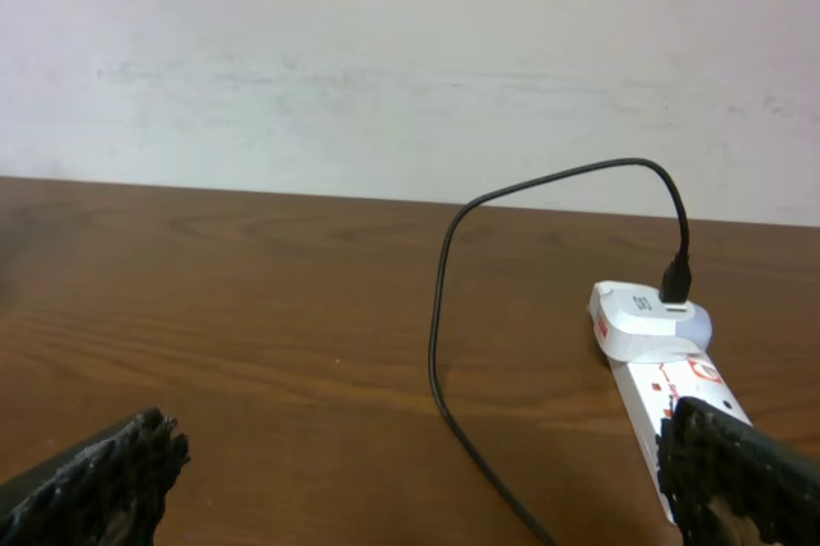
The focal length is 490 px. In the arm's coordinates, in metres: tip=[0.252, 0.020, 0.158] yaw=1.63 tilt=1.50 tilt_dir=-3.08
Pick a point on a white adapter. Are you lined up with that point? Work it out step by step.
White adapter: at (653, 334)
Going straight down, the gripper lands: below the image
Offset right in the image ≈ 0.162 m
Offset up in the image ≈ 0.202 m
Image right, in the arm's axes = (cos(yaw), sin(yaw)) = (cos(1.63), sin(1.63)) = (-0.059, 0.998)
Image up, in the arm's axes = (-sin(yaw), cos(yaw)) = (-0.998, -0.059)
Move = offset right * image right + offset up * image up = 0.162 * (-0.059, 0.998) + 0.202 * (-0.998, -0.059) = (-0.211, 0.150) m
Goal = tip + move = (0.252, 0.020) + (-0.211, 0.150) = (0.041, 0.170) m
Length of the move = sqrt((-0.211)^2 + 0.150^2) = 0.259 m
Lined up (within 0.02 m)? 0.259 >= 0.02, so no
